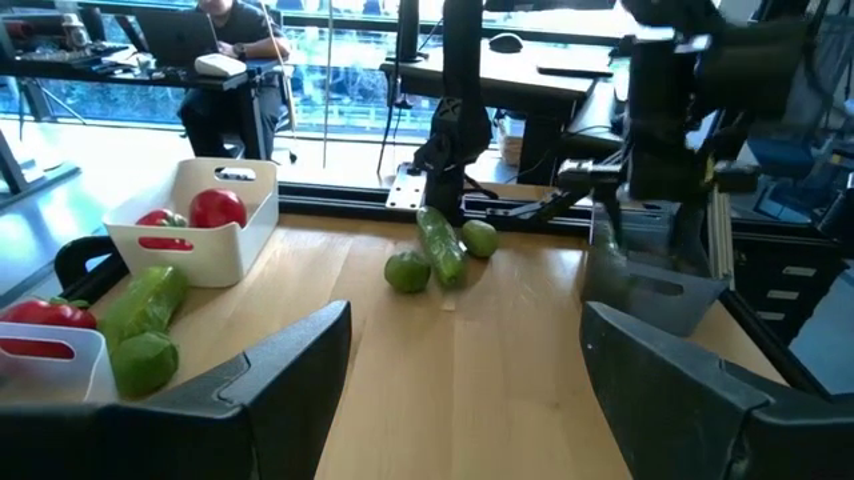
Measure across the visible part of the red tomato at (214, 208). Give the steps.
True span ≈ 6.4 cm
Opposite edges: (190, 208), (244, 208)
Span in the image = 244 - 190 = 54 px
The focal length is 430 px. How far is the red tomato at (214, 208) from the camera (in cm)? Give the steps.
Depth = focal length * true span / span in the image = 430 * 6.4 / 54 = 51.0 cm
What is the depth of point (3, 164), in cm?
238.4
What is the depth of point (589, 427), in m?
0.366
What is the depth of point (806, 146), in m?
2.419
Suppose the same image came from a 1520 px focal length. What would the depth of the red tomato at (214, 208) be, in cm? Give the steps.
Depth = focal length * true span / span in the image = 1520 * 6.4 / 54 = 180.1 cm
